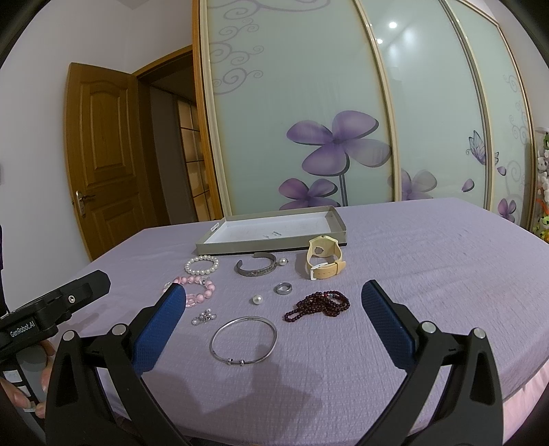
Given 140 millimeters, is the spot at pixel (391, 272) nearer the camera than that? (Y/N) N
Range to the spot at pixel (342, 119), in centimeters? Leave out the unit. 78.9
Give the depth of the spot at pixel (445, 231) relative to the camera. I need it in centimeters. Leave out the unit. 33.1
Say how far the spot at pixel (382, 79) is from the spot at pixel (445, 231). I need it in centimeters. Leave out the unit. 74.9
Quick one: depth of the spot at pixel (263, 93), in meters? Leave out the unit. 0.783
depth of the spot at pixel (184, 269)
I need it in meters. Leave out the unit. 0.329
